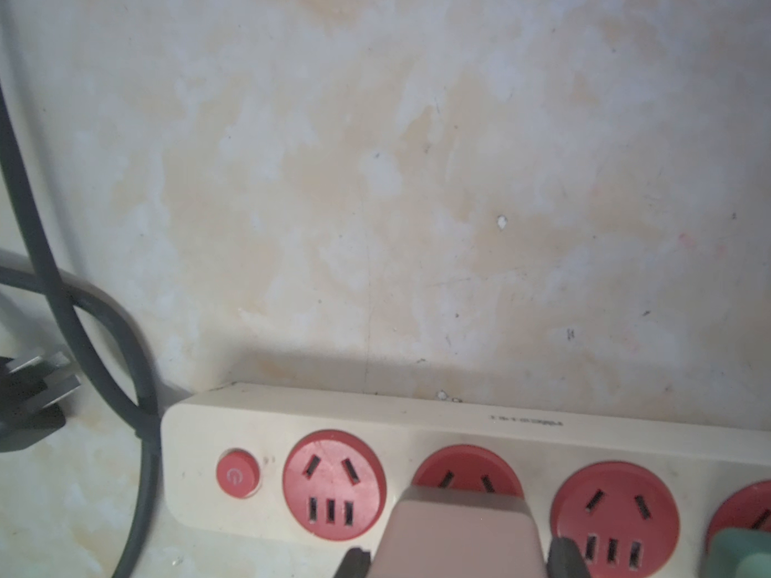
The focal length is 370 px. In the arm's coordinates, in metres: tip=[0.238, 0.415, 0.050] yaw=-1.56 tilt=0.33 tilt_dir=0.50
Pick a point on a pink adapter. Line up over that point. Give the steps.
Pink adapter: at (462, 530)
Where the gripper would land: (424, 555)
Error right in the image ≈ 0.010 m
Error up in the image ≈ 0.011 m
Image right, in the arm's axes = (cos(yaw), sin(yaw)) = (cos(-1.56), sin(-1.56)) = (0.011, -1.000)
Image up, in the arm's axes = (-sin(yaw), cos(yaw)) = (1.000, 0.011)
Move = error right × image right + error up × image up = 0.010 × (0.011, -1.000) + 0.011 × (1.000, 0.011) = (0.011, -0.010) m
Goal = tip + move = (0.238, 0.415) + (0.011, -0.010) = (0.249, 0.405) m
Length of the move = √(0.011² + (-0.010)²) = 0.015 m
Already lined up (within 0.02 m)? 0.015 < 0.02, so yes
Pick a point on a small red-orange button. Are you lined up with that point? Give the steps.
Small red-orange button: at (238, 475)
Where the gripper would land: (424, 555)
Error right in the image ≈ -0.059 m
Error up in the image ≈ 0.008 m
Image right, in the arm's axes = (cos(yaw), sin(yaw)) = (cos(-1.56), sin(-1.56)) = (0.011, -1.000)
Image up, in the arm's axes = (-sin(yaw), cos(yaw)) = (1.000, 0.011)
Move = error right × image right + error up × image up = -0.059 × (0.011, -1.000) + 0.008 × (1.000, 0.011) = (0.007, 0.059) m
Goal = tip + move = (0.238, 0.415) + (0.007, 0.059) = (0.245, 0.474) m
Length of the move = √(0.007² + 0.059²) = 0.059 m
Lined up (within 0.02 m)? 0.059 ≥ 0.02, so no
